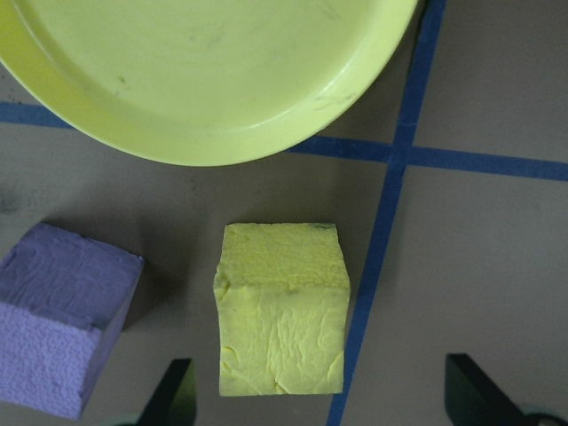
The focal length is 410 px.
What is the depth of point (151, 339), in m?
0.251
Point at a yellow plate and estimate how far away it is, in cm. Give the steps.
Position in the image: (178, 82)
Opposite edges: (20, 82), (371, 82)
Apparent span = 371 - 20 = 351 px
Actual span: about 14.6 cm
Distance from the camera = focal length * actual span / apparent span = 410 * 14.6 / 351 = 17.1 cm
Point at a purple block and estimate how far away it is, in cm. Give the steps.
Position in the image: (67, 284)
Opposite edges: (24, 405), (80, 236)
Apparent span = sqrt((80 - 24)^2 + (405 - 236)^2) = 178 px
Actual span: about 8.2 cm
Distance from the camera = focal length * actual span / apparent span = 410 * 8.2 / 178 = 18.9 cm
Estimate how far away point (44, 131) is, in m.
0.198
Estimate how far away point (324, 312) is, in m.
0.174
